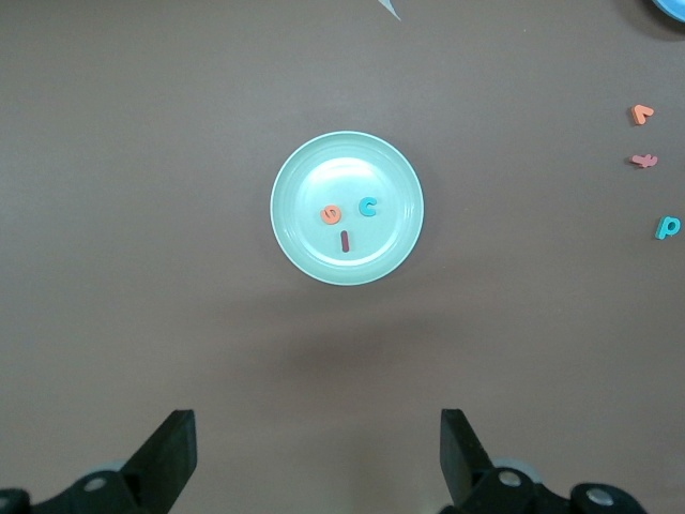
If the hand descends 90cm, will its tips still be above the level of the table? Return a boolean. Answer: false
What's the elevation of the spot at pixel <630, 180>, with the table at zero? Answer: It's 0.0cm up.
